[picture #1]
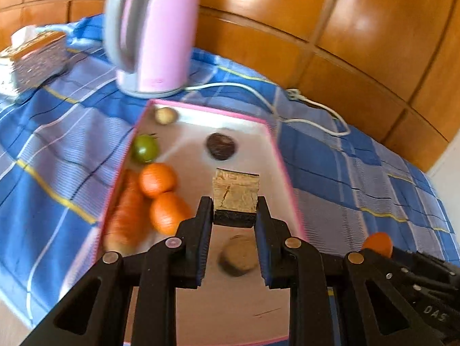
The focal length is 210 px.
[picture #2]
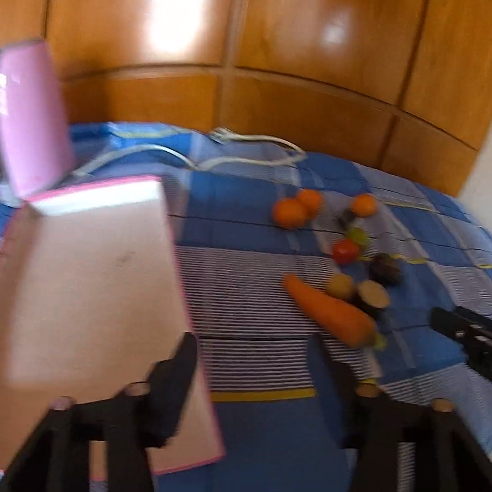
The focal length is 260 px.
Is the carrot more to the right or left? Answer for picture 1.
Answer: left
